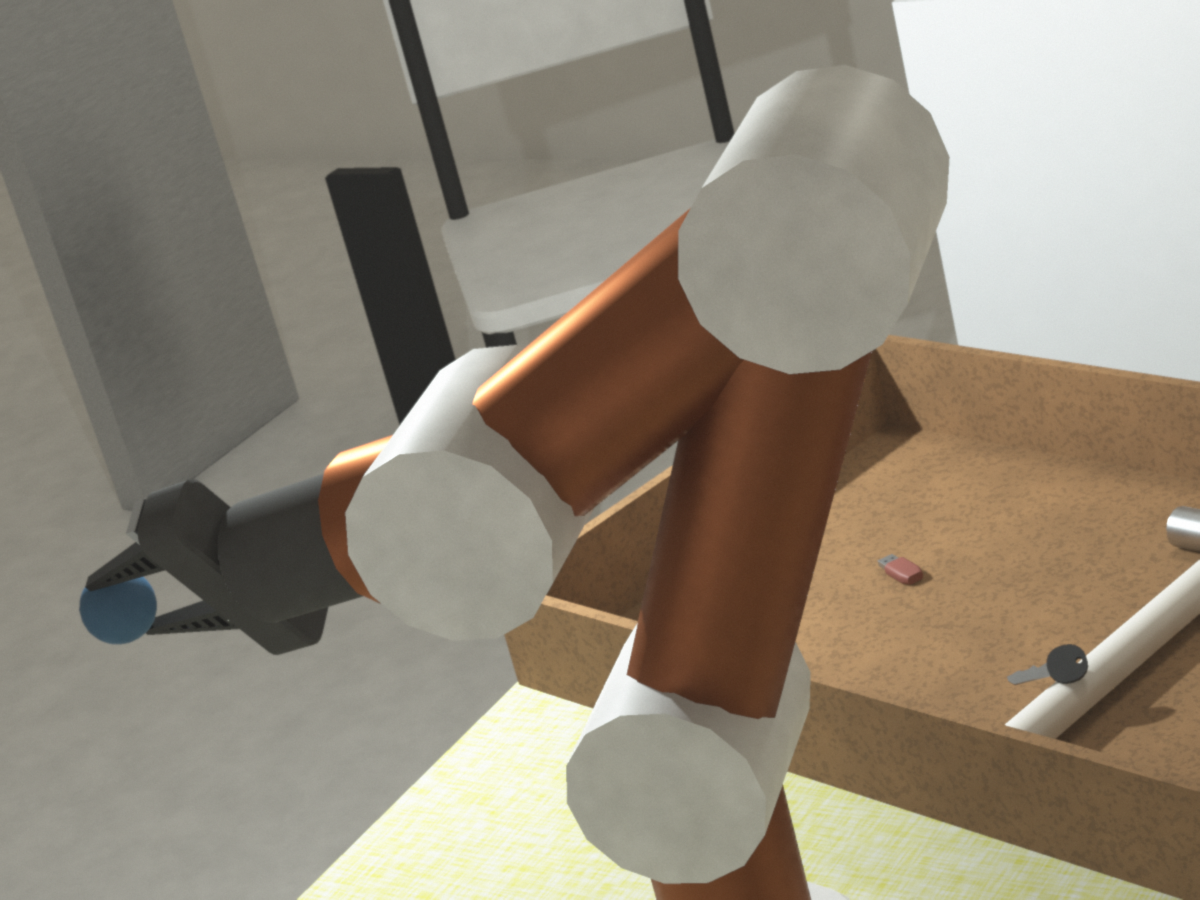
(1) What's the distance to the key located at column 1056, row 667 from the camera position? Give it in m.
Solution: I'd say 1.46 m.
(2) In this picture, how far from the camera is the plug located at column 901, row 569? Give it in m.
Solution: Somewhere near 1.66 m.
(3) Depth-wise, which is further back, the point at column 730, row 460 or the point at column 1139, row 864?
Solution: The point at column 1139, row 864 is further away.
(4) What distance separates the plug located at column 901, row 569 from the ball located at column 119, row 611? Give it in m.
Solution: About 0.59 m apart.
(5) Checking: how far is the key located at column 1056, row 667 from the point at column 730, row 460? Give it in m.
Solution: 0.43 m
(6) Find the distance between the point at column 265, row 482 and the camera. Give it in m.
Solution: That's 3.89 m.
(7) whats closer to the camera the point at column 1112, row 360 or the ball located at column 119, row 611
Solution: The ball located at column 119, row 611 is closest.
